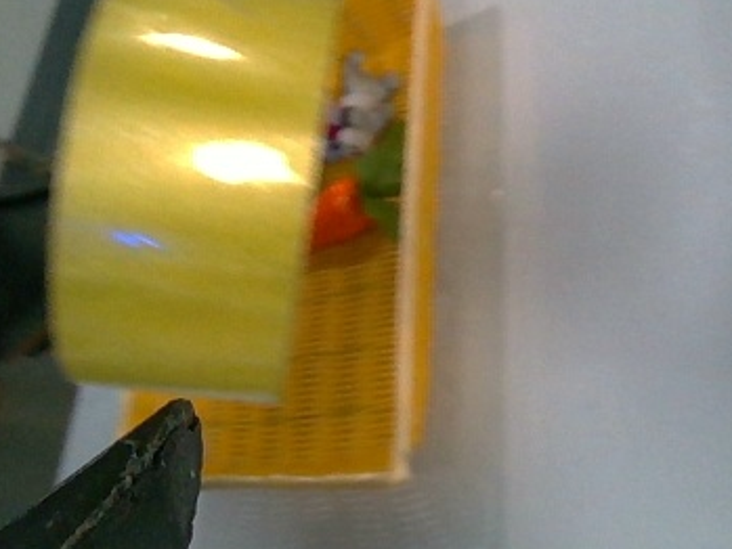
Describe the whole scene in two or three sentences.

A large, shiny yellow roll that looks like packing tape is close to the camera, above a yellow-orange woven-looking basket on a pale surface. Inside the basket are an orange item with something green beside it and a small grey and white item. A dark gripper finger shows at the lower left, and the picture is rather blurry.

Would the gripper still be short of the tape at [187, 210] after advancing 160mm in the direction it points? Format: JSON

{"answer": false}

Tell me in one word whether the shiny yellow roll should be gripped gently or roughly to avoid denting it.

Gently

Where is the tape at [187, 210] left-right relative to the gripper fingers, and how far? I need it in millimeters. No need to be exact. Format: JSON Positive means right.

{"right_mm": -64}

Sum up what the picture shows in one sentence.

A glossy yellow roll of what looks like tape is seen over a yellow-orange basket holding a few small colourful items on a pale surface.

